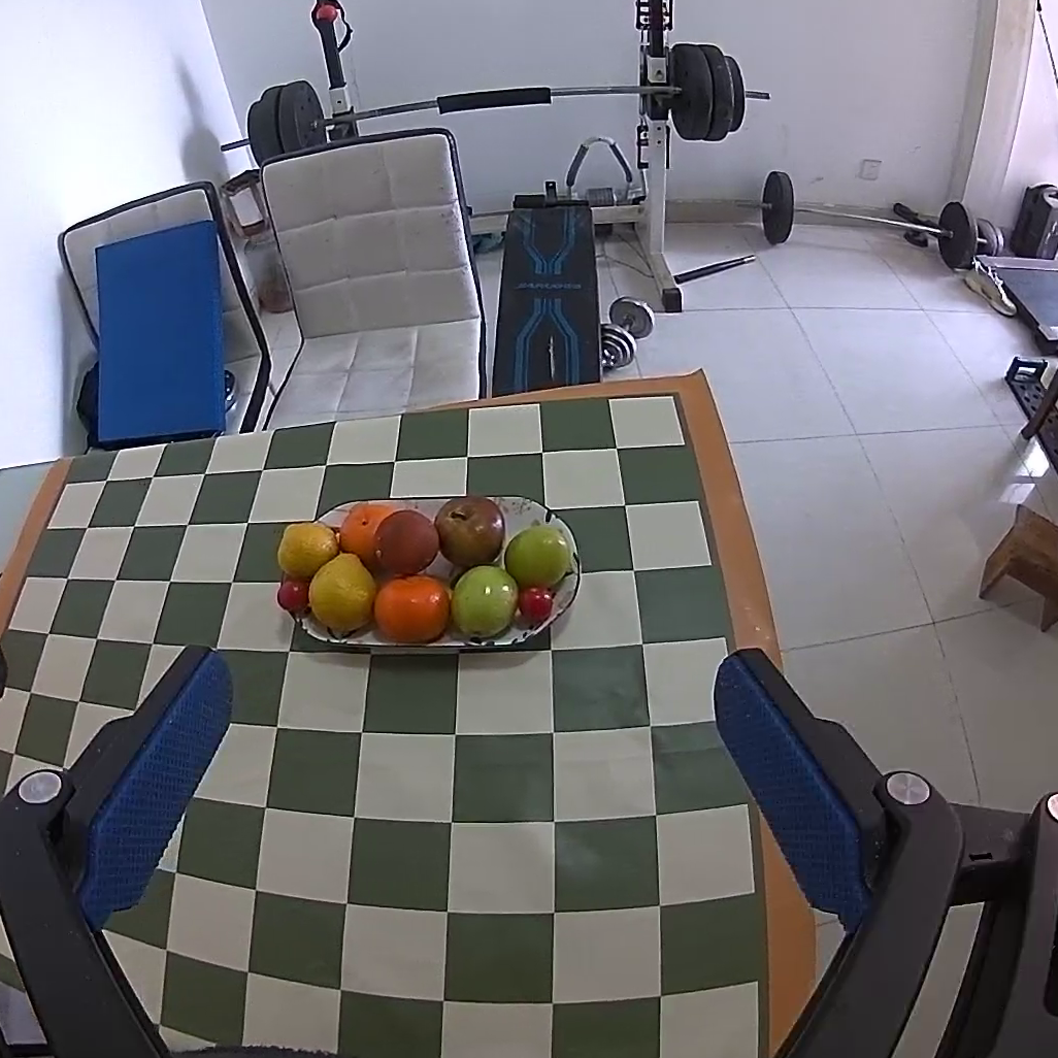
Could you tell me whether the pear would fit into a gap 0.028 metres wide? Answer in JSON.
=> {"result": false}
How far away from the viewer does the pear sit? Measure in metres. Answer in JSON.
=> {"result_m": 0.518}
Between the green-and-white checked table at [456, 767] and the oval plate at [566, 592], what's the distance? Measure in metres. Answer in JSON.
=> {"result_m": 0.174}
